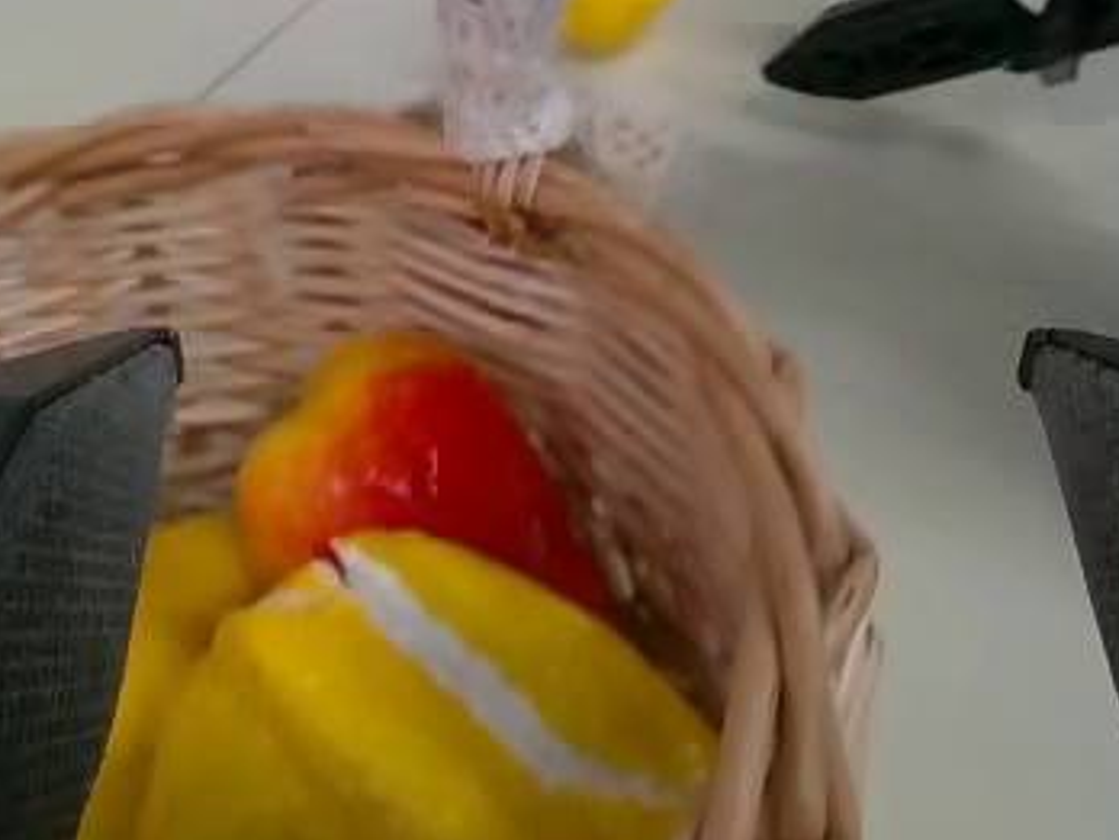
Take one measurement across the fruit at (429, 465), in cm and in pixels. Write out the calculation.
Physical size ≈ 5.2 cm
Opposite edges: (252, 448), (552, 477)
Size in pixels = √((552 − 252)² + (477 − 448)²) = 301 px
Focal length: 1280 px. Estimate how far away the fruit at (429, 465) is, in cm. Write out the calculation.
Depth = focal length × physical size / size in pixels = 1280 × 5.2 / 301 = 22.1 cm
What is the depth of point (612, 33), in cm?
40.9
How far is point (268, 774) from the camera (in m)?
0.170
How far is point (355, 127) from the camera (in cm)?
21.5
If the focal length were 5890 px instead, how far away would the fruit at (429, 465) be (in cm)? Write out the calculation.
Depth = focal length × physical size / size in pixels = 5890 × 5.2 / 301 = 101.8 cm
